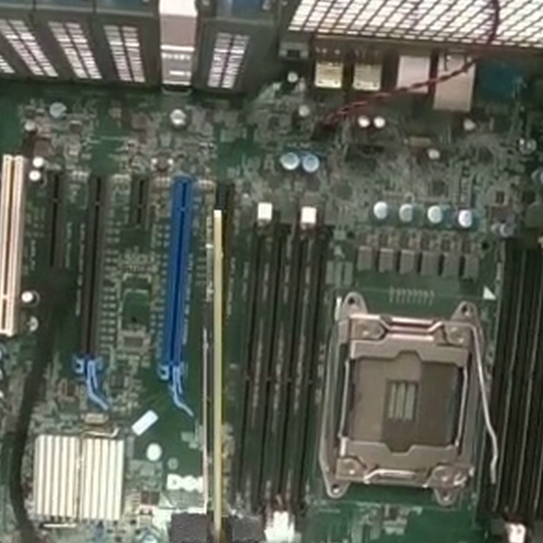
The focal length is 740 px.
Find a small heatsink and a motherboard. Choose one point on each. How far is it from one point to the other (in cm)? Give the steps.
Small heatsink: at (77, 476), depth ≈ 36.5 cm
Motherboard: at (134, 326), depth ≈ 36.5 cm
Gap across the image ≈ 8.0 cm
Depth gap = 36.5 - 36.5 = 0.0 cm
Distance = √(gap across the image² + depth gap²) = √(8.0² + 0.0²) = 8.0 cm
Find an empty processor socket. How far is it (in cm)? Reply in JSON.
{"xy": [404, 397], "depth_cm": 36.3}
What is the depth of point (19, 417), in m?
0.363
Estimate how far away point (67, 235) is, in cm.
36.0
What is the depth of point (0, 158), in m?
0.359
